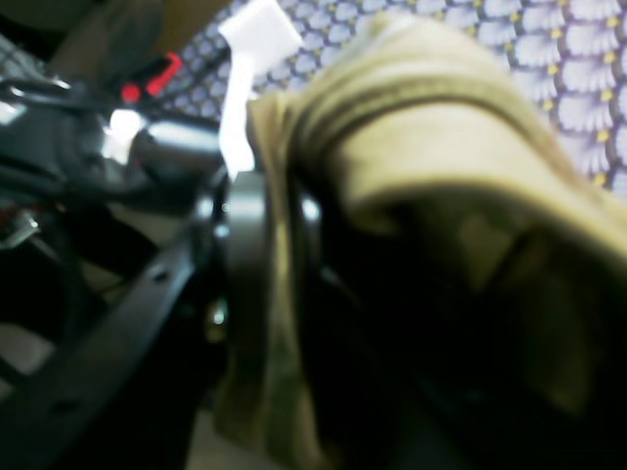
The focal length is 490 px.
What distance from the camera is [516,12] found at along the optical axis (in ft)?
1.128

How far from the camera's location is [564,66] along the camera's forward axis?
12.03 inches

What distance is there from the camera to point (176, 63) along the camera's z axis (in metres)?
0.583

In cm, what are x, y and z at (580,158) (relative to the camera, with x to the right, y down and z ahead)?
(14.2, -4.1, 27.3)

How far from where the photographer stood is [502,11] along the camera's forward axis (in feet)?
1.151

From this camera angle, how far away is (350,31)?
428 millimetres

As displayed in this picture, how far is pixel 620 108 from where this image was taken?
0.276m

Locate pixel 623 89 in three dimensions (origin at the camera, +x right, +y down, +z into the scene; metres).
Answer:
(0.168, -0.079, 0.280)

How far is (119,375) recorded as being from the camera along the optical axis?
6.0 cm

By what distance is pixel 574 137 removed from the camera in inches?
11.07

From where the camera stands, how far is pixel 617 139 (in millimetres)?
269

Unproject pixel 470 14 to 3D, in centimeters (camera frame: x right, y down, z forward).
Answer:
(11.3, -16.0, 36.6)
